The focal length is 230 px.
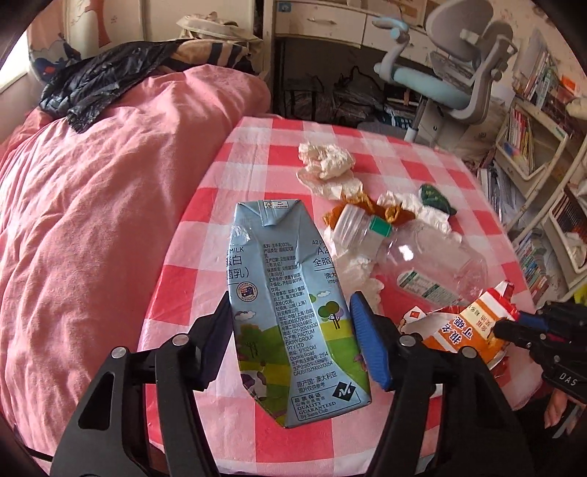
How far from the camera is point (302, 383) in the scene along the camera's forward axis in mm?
86

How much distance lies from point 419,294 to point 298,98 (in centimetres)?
130.7

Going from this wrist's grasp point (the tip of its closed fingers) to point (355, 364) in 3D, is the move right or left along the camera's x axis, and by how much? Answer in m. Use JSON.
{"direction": "right", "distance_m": 0.030}

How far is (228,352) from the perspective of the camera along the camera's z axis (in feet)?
0.50

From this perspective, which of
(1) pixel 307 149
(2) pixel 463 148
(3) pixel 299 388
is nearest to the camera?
(3) pixel 299 388

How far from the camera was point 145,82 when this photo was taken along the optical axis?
0.34 metres

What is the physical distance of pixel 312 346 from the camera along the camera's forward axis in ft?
0.32

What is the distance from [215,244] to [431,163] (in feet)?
1.29

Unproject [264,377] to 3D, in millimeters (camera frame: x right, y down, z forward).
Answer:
(-12, 62, 87)

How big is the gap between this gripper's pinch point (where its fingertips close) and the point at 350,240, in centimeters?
9.1

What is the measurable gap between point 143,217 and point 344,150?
0.27 metres

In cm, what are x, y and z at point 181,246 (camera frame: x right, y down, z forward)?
(-10.8, 0.7, 20.3)

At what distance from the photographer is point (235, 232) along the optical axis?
4.62 inches

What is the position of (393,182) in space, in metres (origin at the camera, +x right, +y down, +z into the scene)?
(0.148, -0.082, 0.302)

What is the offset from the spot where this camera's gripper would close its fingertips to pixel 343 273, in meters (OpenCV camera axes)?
(0.046, -0.005, 0.063)

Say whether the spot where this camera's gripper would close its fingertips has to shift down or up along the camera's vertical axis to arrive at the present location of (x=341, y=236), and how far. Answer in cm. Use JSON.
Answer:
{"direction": "up", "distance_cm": 3.6}

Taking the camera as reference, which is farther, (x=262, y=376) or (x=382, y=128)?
(x=382, y=128)

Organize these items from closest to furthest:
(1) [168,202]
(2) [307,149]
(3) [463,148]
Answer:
(1) [168,202]
(2) [307,149]
(3) [463,148]

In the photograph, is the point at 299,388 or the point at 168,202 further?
the point at 168,202

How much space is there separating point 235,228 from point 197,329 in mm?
56

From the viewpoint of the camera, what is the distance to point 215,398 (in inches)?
5.05

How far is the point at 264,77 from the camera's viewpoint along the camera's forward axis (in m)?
0.70

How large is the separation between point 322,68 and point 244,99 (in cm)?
121.0

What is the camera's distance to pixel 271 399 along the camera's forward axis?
81mm

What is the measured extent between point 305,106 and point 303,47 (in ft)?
1.57

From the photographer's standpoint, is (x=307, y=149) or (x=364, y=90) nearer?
(x=307, y=149)

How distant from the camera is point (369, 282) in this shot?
193mm
